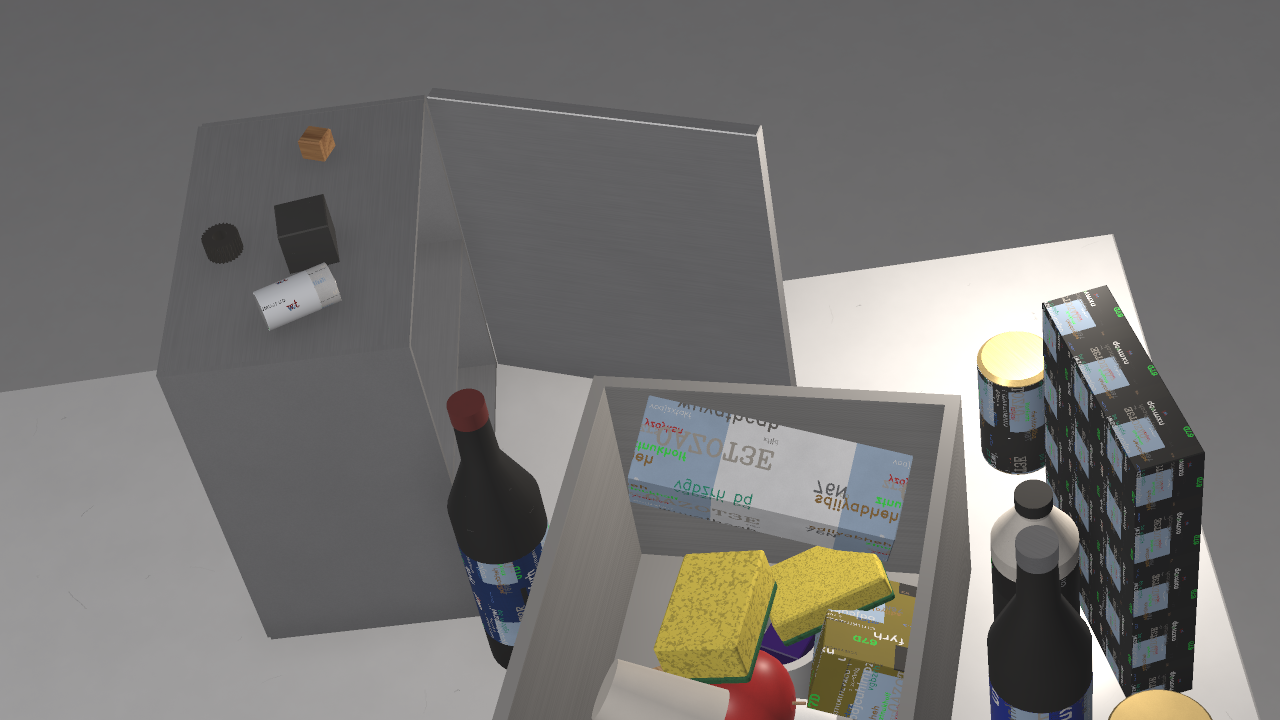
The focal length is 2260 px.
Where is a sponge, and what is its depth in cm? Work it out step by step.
Location: (824, 589)
Edges: (771, 609), (881, 561)
Apparent span = sqrt((881 - 771)^2 + (609 - 561)^2) = 120 px
Real span: about 9.5 cm
Distance from the camera = focal length * real span / apparent span = 2260 * 9.5 / 120 = 178.9 cm
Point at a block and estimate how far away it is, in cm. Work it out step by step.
Location: (306, 233)
Edges: (298, 200), (313, 265)
Apparent span = sqrt((313 - 298)^2 + (265 - 200)^2) = 67 px
Real span: about 5.4 cm
Distance from the camera = focal length * real span / apparent span = 2260 * 5.4 / 67 = 182.1 cm
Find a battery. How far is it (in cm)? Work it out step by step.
Location: (297, 296)
Edges: (260, 311), (334, 280)
Apparent span = sqrt((334 - 260)^2 + (311 - 280)^2) = 80 px
Real span: about 6.2 cm
Distance from the camera = focal length * real span / apparent span = 2260 * 6.2 / 80 = 175.2 cm
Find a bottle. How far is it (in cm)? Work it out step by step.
Location: (1039, 642)
Edges: (993, 622), (1085, 622)
Apparent span = 1085 - 993 = 92 px
Real span: about 6.5 cm
Distance from the camera = focal length * real span / apparent span = 2260 * 6.5 / 92 = 159.7 cm
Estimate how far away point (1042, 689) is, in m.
1.63
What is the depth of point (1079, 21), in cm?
383.0
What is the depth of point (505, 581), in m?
1.84
